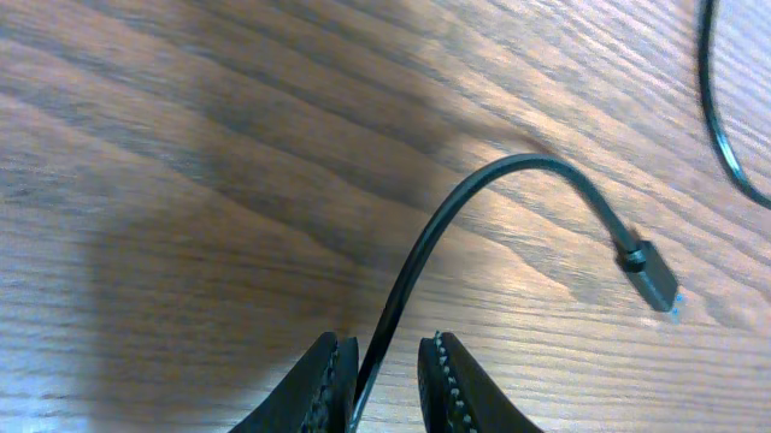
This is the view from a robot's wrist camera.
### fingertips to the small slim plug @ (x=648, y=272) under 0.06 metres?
no

